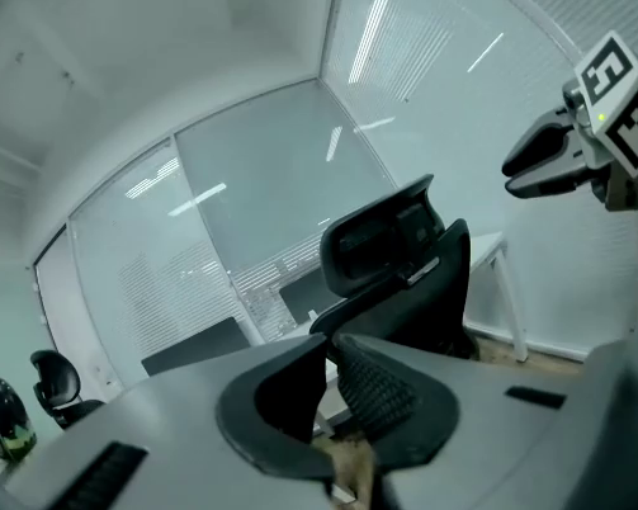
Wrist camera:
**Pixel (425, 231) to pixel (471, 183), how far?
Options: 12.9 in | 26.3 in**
26.3 in

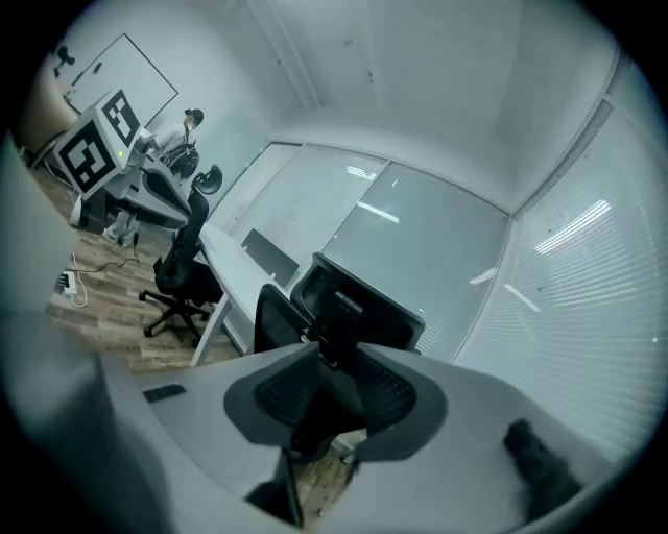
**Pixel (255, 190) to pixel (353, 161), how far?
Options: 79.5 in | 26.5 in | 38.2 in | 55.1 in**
55.1 in

